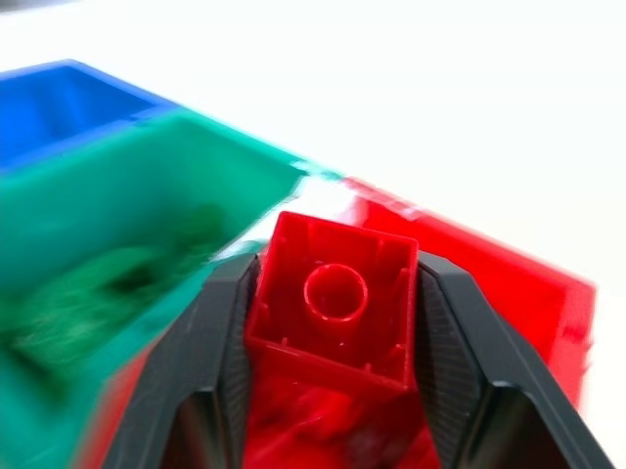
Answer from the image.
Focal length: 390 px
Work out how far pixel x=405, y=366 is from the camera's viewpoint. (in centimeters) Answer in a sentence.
Relative to the camera, pixel x=405, y=366 sits at a depth of 6.9 centimeters.
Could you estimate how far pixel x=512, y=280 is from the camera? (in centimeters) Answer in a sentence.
The picture puts pixel x=512, y=280 at a depth of 15.9 centimeters.
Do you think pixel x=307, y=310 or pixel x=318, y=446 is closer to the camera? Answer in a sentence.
Of the two, pixel x=307, y=310 and pixel x=318, y=446, the one nearest the camera is pixel x=307, y=310.
